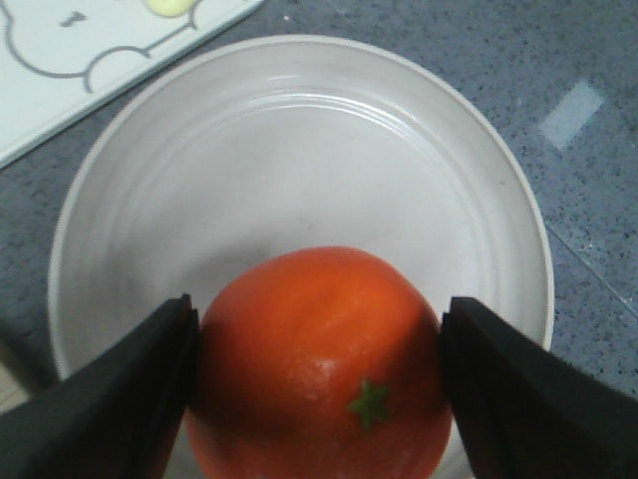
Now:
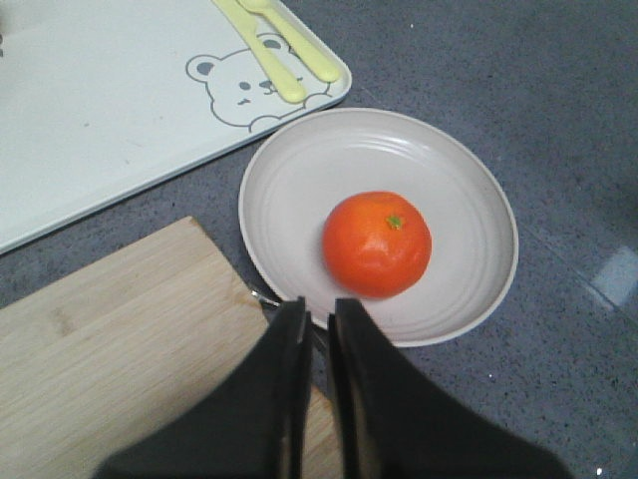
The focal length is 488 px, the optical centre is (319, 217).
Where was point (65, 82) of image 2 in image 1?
out of view
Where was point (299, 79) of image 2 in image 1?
out of view
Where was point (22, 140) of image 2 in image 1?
out of view
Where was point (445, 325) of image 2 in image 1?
hidden
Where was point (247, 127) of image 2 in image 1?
[81, 77]
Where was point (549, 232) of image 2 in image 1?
[587, 232]
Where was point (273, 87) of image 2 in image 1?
out of view
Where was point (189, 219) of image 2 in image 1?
out of view
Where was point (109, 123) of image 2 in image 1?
out of view
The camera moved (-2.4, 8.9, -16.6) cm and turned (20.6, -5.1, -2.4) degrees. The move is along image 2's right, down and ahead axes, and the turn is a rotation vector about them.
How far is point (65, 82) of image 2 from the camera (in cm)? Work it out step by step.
Match in image 1: out of view, so can't triangulate
Estimated depth ≈ 39.4 cm
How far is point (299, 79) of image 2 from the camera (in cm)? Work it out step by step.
Match in image 1: out of view, so can't triangulate
Estimated depth ≈ 43.8 cm
